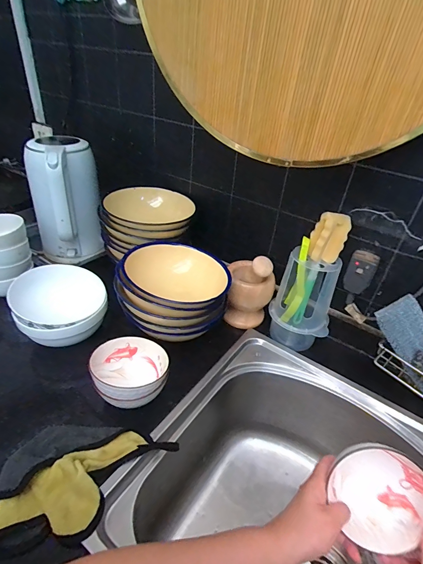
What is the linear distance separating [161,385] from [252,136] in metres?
0.380

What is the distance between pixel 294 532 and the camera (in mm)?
328

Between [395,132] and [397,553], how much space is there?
1.561ft

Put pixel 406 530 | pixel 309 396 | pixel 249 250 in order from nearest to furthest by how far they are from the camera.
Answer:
pixel 406 530 → pixel 309 396 → pixel 249 250

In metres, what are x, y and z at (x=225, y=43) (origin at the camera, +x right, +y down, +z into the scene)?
(0.017, -0.300, 0.403)

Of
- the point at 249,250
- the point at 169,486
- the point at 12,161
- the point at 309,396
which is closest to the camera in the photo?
the point at 169,486

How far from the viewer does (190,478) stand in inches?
22.11

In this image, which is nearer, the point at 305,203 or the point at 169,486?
the point at 169,486

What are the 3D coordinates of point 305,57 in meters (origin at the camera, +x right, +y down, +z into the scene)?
(0.112, -0.267, 0.381)

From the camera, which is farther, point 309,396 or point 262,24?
point 309,396

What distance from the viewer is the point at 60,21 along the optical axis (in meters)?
0.739

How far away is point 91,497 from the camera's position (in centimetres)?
37.6

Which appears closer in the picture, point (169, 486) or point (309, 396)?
point (169, 486)

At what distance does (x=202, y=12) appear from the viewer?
396mm

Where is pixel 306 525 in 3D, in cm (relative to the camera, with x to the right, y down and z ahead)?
(9.8, 25.2, 33.1)

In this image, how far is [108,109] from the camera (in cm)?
77.8

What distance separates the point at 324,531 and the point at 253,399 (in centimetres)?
27.6

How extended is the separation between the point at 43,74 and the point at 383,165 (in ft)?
3.004

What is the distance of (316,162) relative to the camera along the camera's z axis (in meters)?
0.439

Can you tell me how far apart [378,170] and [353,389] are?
0.379m

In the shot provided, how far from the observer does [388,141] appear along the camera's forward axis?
39.2 cm

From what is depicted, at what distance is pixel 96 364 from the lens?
483 millimetres

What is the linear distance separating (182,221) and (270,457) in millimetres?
495
